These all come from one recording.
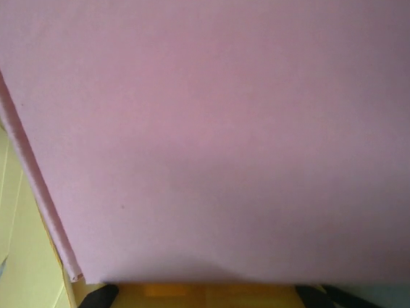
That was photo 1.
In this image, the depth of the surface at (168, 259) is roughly 3in.
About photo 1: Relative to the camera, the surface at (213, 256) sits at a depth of 3in.
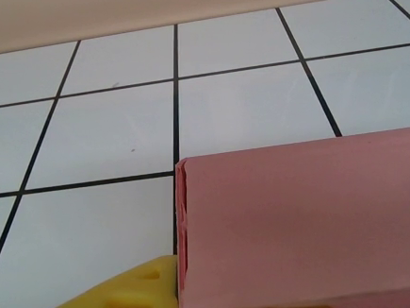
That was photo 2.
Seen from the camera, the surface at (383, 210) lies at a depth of 3in.
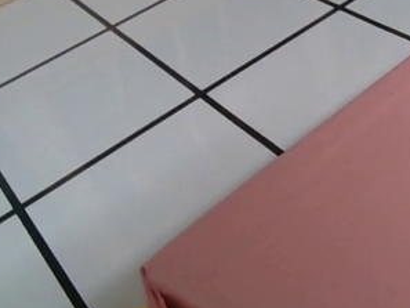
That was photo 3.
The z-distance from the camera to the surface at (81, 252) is 9in.
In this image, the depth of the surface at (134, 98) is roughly 11in.
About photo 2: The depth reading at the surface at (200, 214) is 3in.
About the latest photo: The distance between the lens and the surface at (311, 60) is 11in.
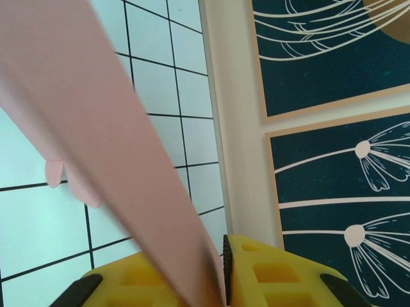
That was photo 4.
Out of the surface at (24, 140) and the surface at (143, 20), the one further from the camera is the surface at (143, 20).
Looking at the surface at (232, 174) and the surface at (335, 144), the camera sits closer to the surface at (335, 144).
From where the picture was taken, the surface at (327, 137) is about 18in away.
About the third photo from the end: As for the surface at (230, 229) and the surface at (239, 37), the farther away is the surface at (239, 37).
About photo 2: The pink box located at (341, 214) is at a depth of 3in.
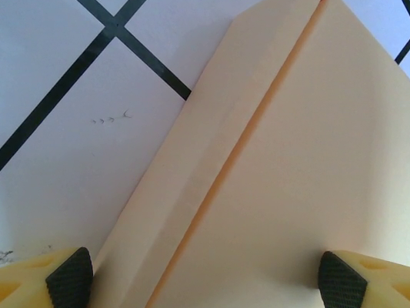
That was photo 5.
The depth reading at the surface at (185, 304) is 3in.
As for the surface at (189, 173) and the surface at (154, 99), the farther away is the surface at (154, 99).
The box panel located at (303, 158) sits 3in from the camera.
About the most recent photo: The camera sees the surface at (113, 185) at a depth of 4in.
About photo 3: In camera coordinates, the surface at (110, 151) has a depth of 10in.
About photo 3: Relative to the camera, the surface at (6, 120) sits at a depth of 12in.
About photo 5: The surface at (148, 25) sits 4in from the camera.
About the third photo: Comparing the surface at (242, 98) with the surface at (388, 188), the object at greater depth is the surface at (242, 98).
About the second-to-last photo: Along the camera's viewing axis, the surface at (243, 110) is 22in out.
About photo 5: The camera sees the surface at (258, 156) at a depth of 3in.
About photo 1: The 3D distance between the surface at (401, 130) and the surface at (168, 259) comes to 2in.
